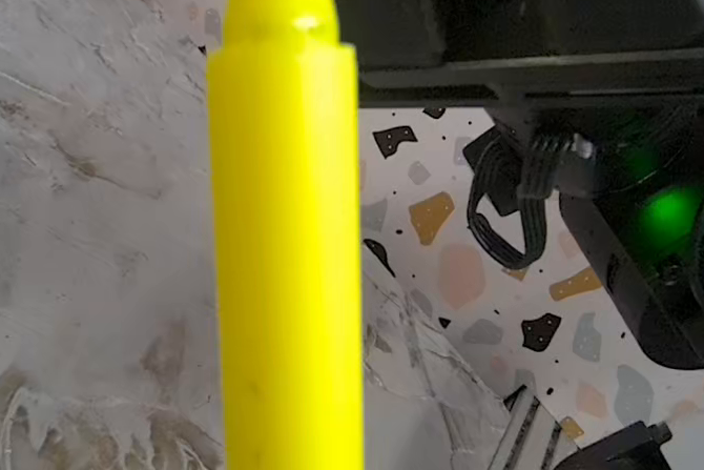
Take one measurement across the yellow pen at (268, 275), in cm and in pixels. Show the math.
Actual span: about 1.5 cm
Edge pixels: (217, 277), (361, 272)
Apparent span = sqrt((361 - 217)^2 + (277 - 272)^2) = 144 px
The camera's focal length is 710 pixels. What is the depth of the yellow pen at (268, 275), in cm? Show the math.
Distance from the camera = focal length * actual span / apparent span = 710 * 1.5 / 144 = 7.4 cm
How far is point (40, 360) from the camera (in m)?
0.347
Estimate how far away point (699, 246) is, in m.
0.207
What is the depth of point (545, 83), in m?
0.116
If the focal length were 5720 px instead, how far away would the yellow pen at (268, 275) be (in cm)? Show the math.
Distance from the camera = focal length * actual span / apparent span = 5720 * 1.5 / 144 = 59.6 cm
